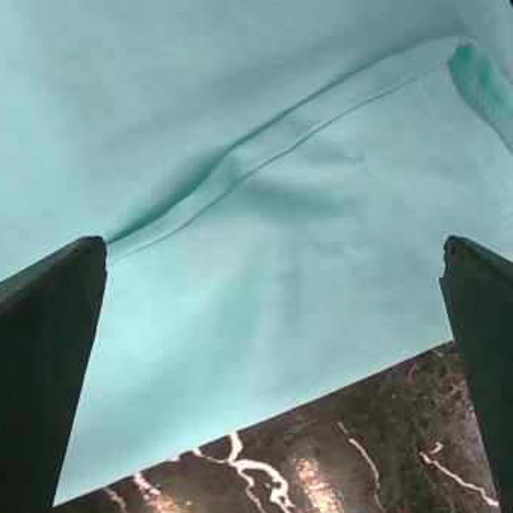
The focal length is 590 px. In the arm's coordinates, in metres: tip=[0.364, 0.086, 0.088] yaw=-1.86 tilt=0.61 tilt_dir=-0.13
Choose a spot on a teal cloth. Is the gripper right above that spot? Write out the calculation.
Teal cloth: at (213, 39)
Going straight down, the gripper lands at: (295, 174)
Offset right in the picture ≈ -0.028 m
Offset up in the picture ≈ 0.050 m
Picture right, in the arm's axes = (cos(yaw), sin(yaw)) = (cos(-1.86), sin(-1.86)) = (-0.285, -0.958)
Picture up, in the arm's axes = (-sin(yaw), cos(yaw)) = (0.958, -0.285)
Move = offset right * picture right + offset up * picture up = -0.028 * (-0.285, -0.958) + 0.050 * (0.958, -0.285) = (0.056, 0.013) m
Target = tip + move = (0.364, 0.086) + (0.056, 0.013) = (0.420, 0.099) m
Distance to move = sqrt(0.056^2 + 0.013^2) = 0.057 m
Lined up (within 0.02 m)? 0.057 >= 0.02, so no
